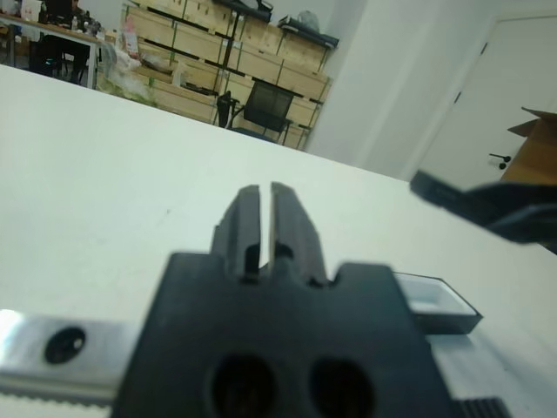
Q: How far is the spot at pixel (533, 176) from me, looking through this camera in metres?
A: 1.63 metres
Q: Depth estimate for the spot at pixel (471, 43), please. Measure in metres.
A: 2.56 metres
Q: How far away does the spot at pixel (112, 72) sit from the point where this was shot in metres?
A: 2.06 metres
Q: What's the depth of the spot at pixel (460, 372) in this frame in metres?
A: 0.18 metres
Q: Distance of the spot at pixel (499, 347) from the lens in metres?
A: 0.22 metres
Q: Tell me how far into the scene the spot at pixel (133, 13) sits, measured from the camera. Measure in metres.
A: 2.58 metres
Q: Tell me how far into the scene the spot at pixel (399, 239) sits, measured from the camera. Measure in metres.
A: 0.36 metres
